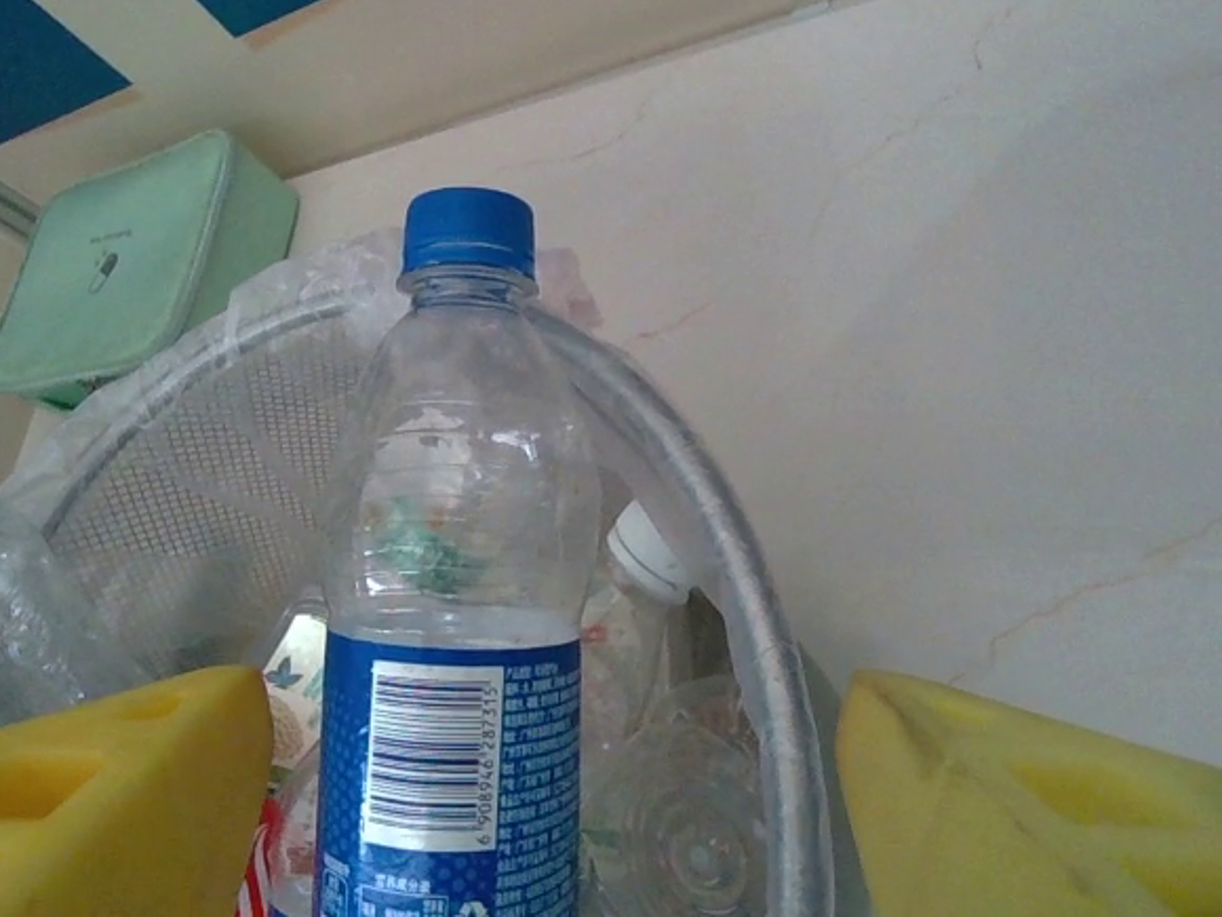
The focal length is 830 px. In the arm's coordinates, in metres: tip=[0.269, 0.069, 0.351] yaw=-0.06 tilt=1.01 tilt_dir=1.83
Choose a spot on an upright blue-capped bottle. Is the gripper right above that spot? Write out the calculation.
Upright blue-capped bottle: pixel (464, 601)
Where the gripper would land: (888, 797)
Error right in the picture ≈ -0.043 m
Error up in the picture ≈ 0.026 m
Picture right, in the arm's axes = (cos(yaw), sin(yaw)) = (cos(-0.06), sin(-0.06)) = (0.998, -0.060)
Picture up, in the arm's axes = (-sin(yaw), cos(yaw)) = (0.060, 0.998)
Move = error right * picture right + error up * picture up = -0.043 * (0.998, -0.060) + 0.026 * (0.060, 0.998) = (-0.041, 0.029) m
Target = tip + move = (0.269, 0.069) + (-0.041, 0.029) = (0.228, 0.098) m
Distance to move = sqrt((-0.041)^2 + 0.029^2) = 0.050 m
Lined up (within 0.02 m)? 0.050 >= 0.02, so no
